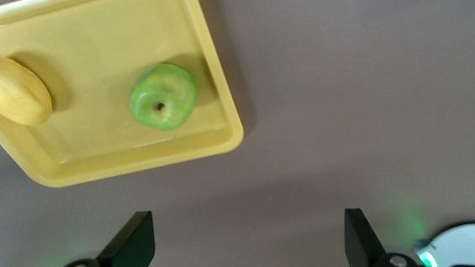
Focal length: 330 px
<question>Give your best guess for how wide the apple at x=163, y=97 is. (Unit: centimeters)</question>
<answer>7.2 cm</answer>
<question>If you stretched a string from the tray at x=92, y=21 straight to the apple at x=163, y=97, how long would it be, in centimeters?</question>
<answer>13.1 cm</answer>
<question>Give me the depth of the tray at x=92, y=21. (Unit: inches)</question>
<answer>15.3 in</answer>
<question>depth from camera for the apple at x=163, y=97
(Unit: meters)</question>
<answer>0.372 m</answer>
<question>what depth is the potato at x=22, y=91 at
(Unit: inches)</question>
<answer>15.6 in</answer>
